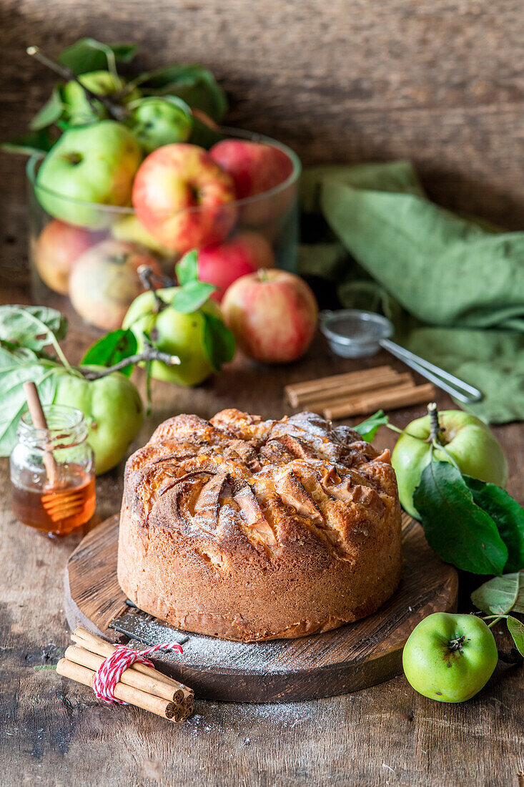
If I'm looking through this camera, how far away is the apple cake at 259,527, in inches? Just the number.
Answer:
28.4
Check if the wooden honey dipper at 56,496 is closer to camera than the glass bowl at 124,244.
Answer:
Yes
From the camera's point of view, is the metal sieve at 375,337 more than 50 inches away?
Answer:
No
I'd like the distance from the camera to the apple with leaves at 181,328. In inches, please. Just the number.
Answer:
38.1
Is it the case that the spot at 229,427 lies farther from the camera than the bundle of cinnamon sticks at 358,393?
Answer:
No
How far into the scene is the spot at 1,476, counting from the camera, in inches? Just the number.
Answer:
35.5
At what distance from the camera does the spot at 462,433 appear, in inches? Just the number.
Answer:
32.5
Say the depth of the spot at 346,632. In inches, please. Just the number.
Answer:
29.2
